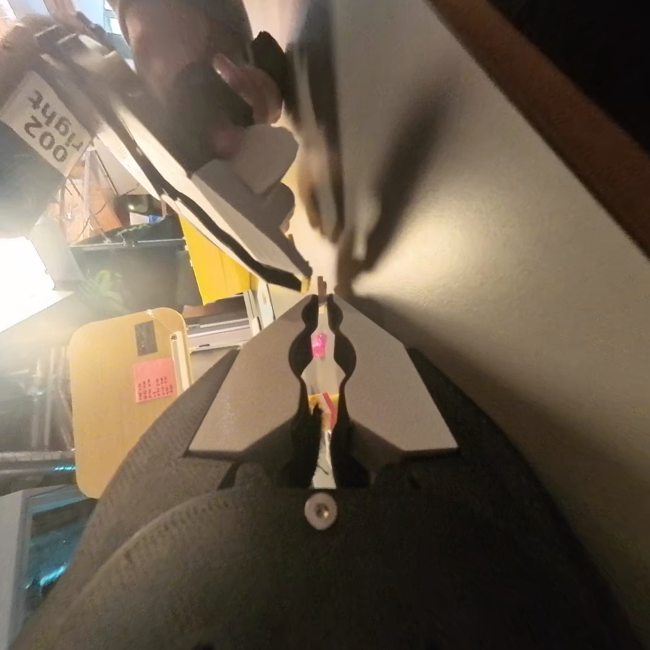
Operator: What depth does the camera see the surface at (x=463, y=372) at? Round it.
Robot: 8 centimeters.
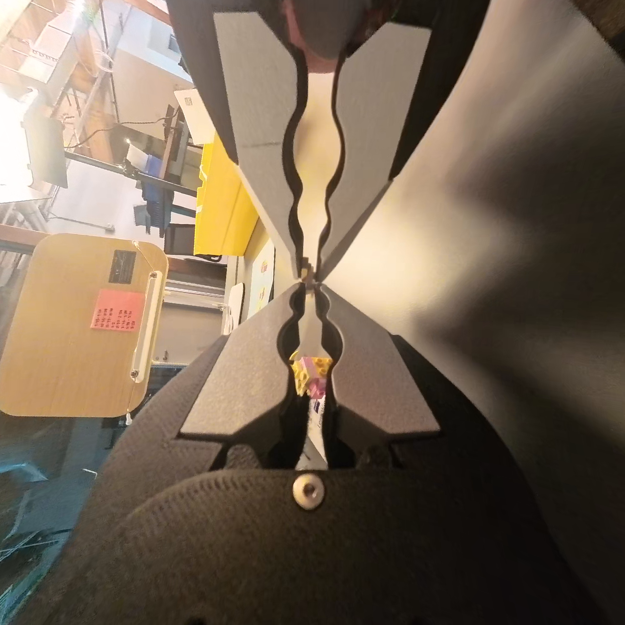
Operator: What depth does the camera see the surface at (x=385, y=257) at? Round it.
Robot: 16 centimeters.
